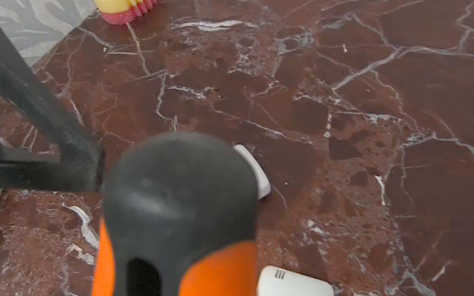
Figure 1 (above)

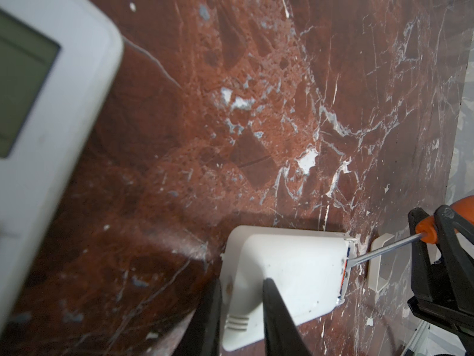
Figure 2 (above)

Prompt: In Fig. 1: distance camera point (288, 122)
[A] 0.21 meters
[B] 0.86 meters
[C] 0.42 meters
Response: [C] 0.42 meters

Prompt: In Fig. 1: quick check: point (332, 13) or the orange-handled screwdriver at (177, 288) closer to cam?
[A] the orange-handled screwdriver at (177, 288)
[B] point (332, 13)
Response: [A] the orange-handled screwdriver at (177, 288)

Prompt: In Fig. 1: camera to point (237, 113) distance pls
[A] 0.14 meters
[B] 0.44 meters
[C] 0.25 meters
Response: [B] 0.44 meters

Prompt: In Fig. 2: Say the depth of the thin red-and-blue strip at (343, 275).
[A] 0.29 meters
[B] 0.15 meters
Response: [B] 0.15 meters

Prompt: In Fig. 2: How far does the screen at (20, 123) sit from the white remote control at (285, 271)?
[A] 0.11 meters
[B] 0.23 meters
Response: [A] 0.11 meters

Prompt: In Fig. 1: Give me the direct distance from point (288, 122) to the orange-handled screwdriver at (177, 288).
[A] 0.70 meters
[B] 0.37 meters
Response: [B] 0.37 meters

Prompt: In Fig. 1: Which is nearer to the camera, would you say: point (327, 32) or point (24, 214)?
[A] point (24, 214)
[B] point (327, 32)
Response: [A] point (24, 214)

